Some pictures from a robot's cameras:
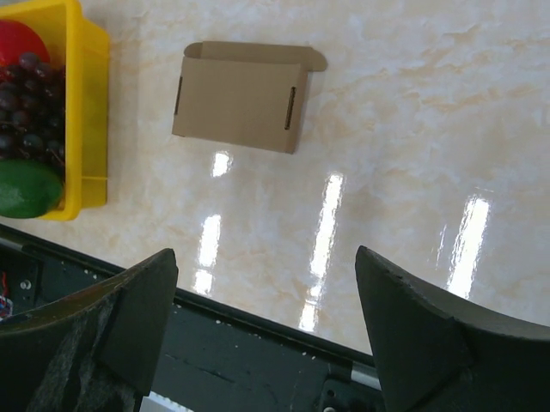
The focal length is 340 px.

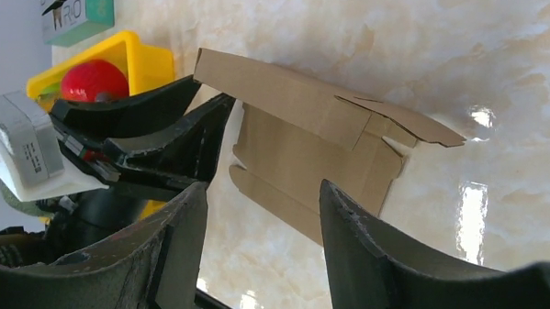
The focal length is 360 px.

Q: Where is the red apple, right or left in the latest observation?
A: left
